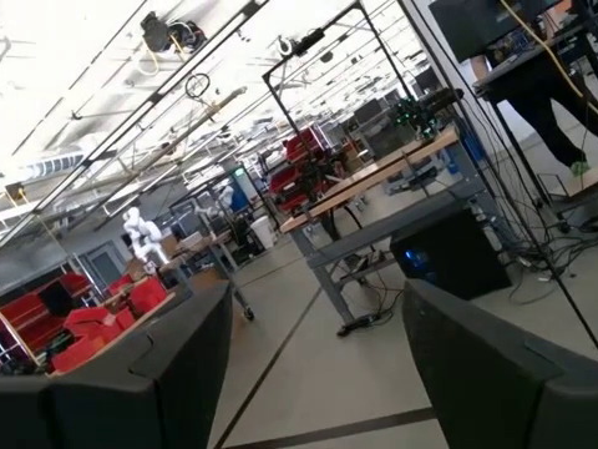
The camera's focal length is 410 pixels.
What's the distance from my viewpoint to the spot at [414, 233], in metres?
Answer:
roughly 2.223 metres
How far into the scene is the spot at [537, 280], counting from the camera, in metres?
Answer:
roughly 2.096 metres
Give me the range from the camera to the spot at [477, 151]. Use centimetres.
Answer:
roughly 241.4 centimetres
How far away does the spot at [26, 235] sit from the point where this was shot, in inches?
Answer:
roughly 179.4 inches
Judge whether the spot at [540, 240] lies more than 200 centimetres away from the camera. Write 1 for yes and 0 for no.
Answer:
1
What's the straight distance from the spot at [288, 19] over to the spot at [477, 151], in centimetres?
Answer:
roughly 257.5 centimetres
